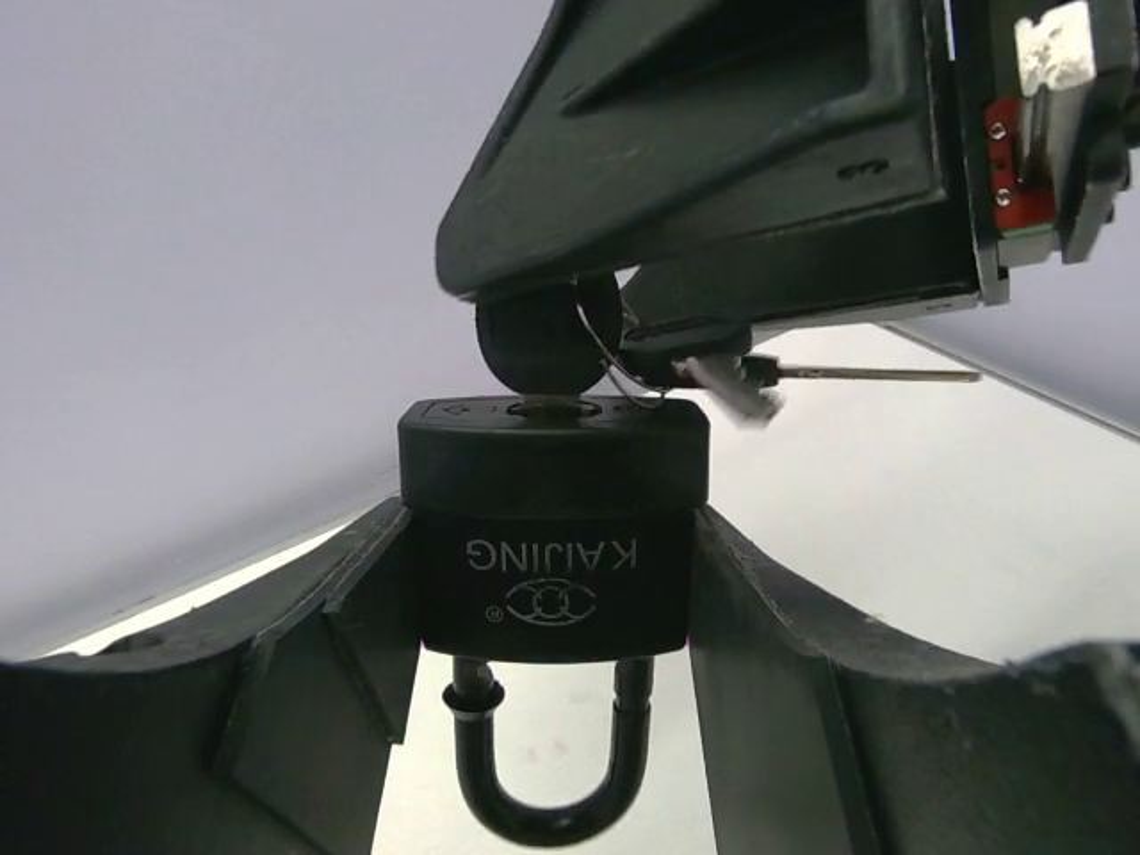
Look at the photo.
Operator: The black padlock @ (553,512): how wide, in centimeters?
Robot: 4.9cm
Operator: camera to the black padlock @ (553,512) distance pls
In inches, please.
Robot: 4.6in
